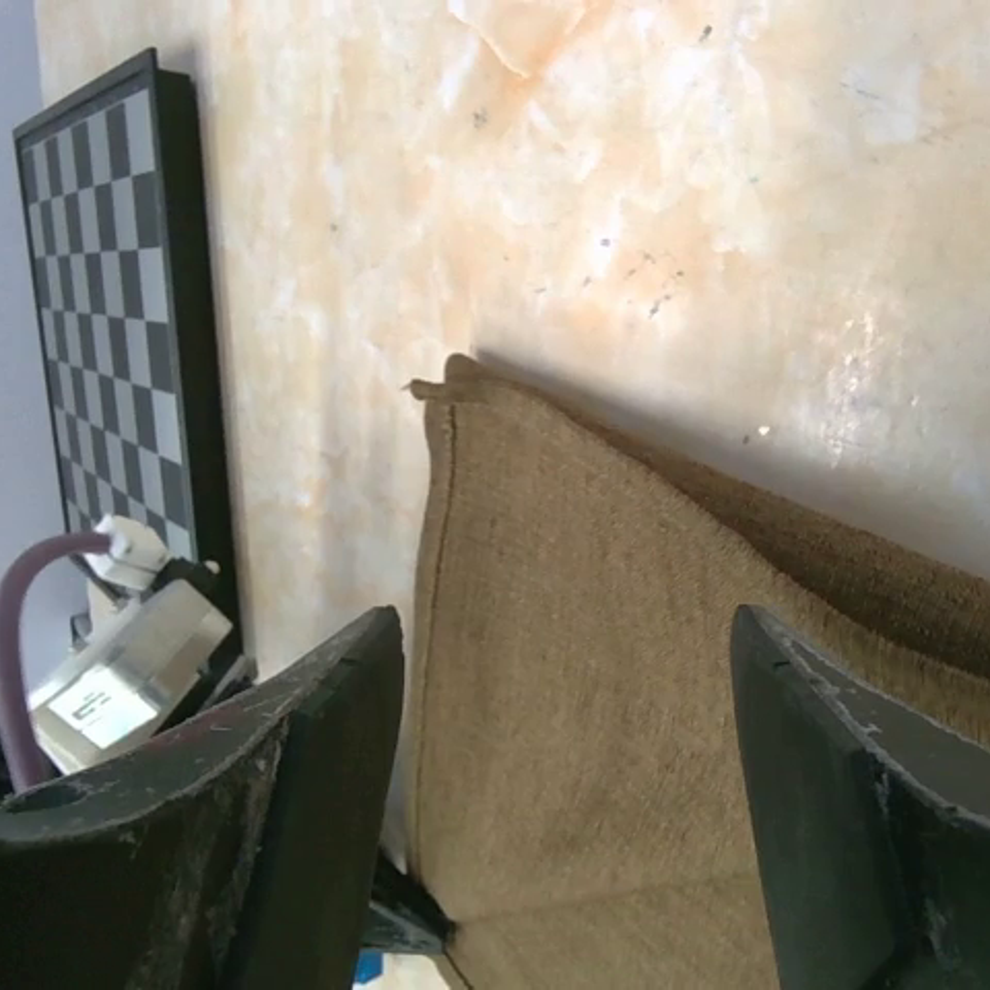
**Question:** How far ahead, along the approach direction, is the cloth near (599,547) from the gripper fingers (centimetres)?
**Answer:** 6.6 centimetres forward.

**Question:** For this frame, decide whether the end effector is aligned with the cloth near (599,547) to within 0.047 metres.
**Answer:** Nope.

